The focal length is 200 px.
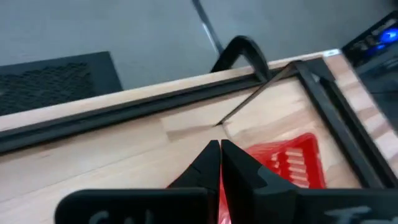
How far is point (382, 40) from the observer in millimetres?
1474

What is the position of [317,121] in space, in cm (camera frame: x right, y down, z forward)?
(22.2, 1.4, 38.1)

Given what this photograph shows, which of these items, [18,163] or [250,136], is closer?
[18,163]

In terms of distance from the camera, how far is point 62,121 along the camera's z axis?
0.22 metres

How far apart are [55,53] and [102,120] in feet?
3.11

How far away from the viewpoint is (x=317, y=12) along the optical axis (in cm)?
184.9

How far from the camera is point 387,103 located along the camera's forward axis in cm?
152.4

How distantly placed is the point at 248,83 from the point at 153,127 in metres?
0.18

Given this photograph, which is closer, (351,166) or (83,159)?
(83,159)

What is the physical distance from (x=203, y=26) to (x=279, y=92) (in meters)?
1.09

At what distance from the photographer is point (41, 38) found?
0.94m

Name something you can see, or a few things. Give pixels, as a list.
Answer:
- basket [291, 163]

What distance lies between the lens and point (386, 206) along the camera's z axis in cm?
3.6

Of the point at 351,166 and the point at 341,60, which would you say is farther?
the point at 341,60

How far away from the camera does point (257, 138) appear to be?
32.2 cm

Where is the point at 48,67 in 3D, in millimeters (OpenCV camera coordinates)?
(-377, -116, 494)

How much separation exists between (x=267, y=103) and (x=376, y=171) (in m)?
0.24

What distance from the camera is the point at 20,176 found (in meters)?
0.20
